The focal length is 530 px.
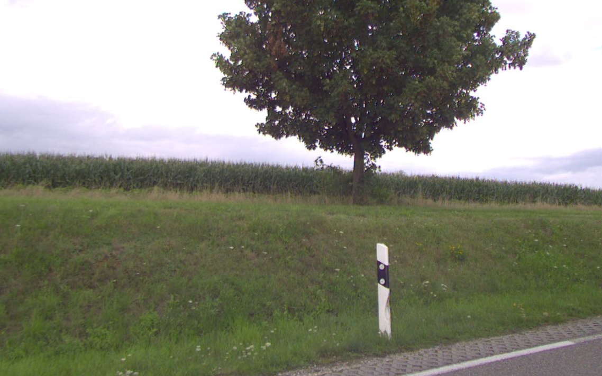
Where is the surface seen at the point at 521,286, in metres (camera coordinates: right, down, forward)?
(3.78, 1.62, 8.97)

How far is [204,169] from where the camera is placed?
1026 inches

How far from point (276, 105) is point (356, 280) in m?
11.8

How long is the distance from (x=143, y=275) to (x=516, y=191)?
1194 inches

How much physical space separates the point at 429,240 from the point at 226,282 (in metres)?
4.29

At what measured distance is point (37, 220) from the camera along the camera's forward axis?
7.12m

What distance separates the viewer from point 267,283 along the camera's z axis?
7468 mm

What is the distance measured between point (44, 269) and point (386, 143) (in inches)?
489

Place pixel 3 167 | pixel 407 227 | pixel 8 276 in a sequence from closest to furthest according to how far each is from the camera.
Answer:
pixel 8 276
pixel 407 227
pixel 3 167

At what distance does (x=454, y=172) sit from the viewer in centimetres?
3441

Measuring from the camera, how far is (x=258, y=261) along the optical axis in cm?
793

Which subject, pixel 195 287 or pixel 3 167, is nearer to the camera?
pixel 195 287

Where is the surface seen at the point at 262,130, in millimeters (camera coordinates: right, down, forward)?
(-1444, -2088, 19797)

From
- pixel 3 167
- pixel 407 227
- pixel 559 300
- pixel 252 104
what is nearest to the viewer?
pixel 559 300

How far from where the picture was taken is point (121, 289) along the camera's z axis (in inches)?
259

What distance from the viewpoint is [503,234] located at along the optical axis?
10549 mm

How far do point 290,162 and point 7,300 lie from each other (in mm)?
25947

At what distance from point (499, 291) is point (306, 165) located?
21.2 m

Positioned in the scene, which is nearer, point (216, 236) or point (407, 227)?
point (216, 236)

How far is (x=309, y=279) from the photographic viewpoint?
778 centimetres

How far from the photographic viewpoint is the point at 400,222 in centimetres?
996

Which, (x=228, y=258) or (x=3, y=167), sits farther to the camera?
(x=3, y=167)

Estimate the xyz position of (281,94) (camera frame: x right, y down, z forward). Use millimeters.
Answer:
(-602, -2696, 15933)
